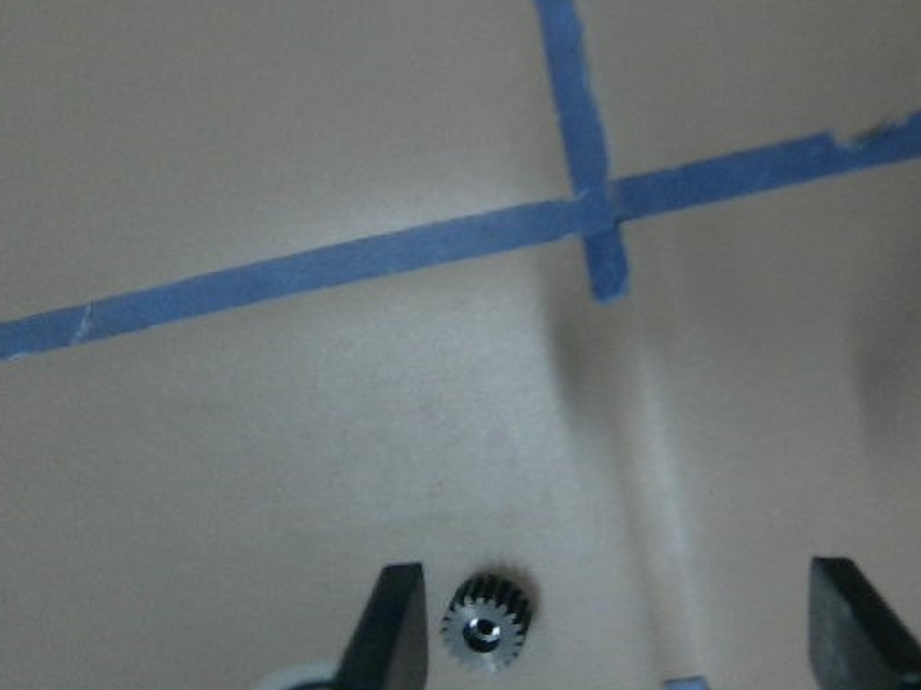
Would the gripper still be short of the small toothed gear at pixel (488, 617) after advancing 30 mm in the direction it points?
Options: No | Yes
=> Yes
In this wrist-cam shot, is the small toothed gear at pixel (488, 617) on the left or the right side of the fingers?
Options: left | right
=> left
